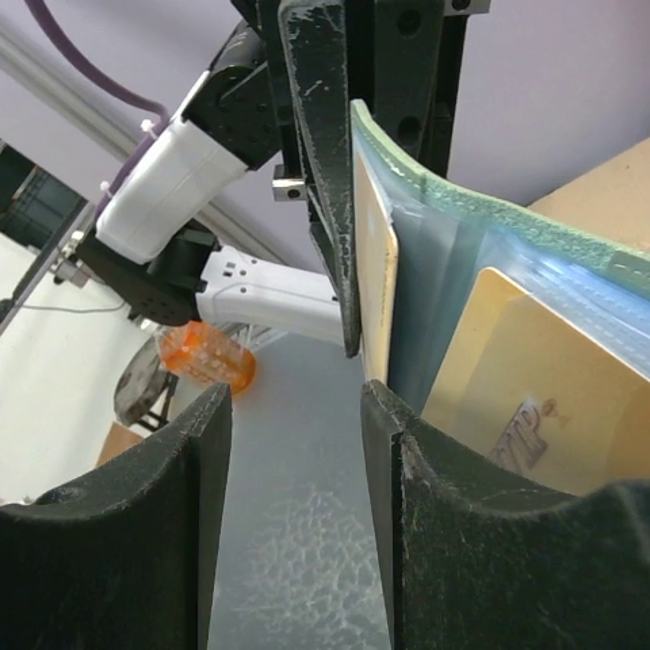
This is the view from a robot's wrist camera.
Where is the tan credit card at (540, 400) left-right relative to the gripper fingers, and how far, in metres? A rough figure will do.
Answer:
Approximately 0.05 metres to the right.
